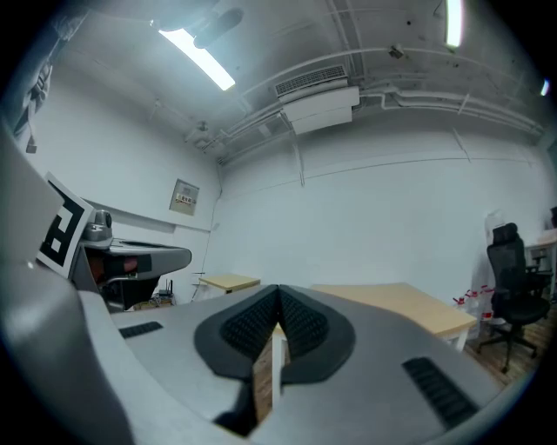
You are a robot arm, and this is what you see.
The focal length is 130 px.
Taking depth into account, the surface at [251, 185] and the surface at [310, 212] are 1.0 m apart.
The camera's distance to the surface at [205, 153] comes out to 2.0 m.
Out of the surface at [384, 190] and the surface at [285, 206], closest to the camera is the surface at [384, 190].
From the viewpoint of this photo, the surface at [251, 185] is 2.0 m away.
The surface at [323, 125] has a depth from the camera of 1.4 m.
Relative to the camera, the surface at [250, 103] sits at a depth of 1.4 m.
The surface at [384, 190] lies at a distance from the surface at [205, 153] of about 2.7 m.
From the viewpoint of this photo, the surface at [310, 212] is 1.5 m away.
